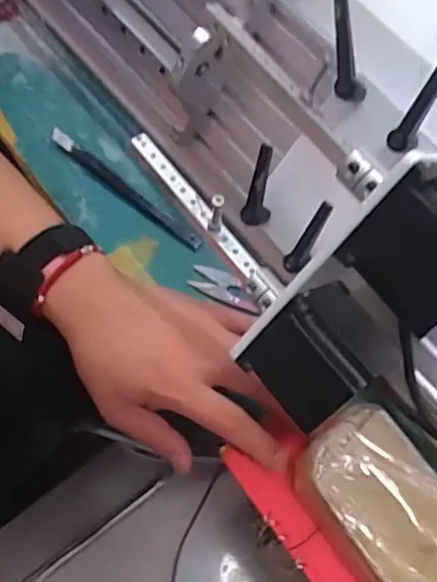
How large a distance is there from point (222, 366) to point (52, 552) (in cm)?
83.8

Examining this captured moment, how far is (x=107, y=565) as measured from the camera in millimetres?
1036

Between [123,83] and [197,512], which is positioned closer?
[123,83]

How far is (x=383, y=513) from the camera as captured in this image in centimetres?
31.3

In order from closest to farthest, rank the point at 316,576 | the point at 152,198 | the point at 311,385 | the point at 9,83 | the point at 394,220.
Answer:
the point at 394,220
the point at 311,385
the point at 316,576
the point at 152,198
the point at 9,83

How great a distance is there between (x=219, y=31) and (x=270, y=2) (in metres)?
0.10

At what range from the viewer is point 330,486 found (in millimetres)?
319

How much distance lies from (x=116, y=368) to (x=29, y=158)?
0.22m

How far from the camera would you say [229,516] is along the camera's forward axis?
3.428 feet

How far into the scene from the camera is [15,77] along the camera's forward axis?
54.1 centimetres

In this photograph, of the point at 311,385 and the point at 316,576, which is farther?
the point at 316,576

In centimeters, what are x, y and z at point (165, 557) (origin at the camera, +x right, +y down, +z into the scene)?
(-9.5, 47.7, 103.7)

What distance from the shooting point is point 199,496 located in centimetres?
105.8

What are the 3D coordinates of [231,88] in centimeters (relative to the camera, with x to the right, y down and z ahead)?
(0.9, -14.0, 42.9)

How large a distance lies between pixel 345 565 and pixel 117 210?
1.033 feet

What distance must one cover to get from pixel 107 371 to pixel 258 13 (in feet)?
0.84

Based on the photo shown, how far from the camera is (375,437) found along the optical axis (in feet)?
1.09

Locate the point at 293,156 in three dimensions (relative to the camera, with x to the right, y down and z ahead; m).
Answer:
(0.050, -0.088, 0.403)

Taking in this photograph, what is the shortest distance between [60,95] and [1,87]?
56 mm

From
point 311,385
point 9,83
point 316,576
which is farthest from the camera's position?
point 9,83

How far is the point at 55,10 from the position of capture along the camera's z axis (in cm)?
53.9

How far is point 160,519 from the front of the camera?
1057 mm

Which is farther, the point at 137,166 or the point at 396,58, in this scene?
the point at 137,166
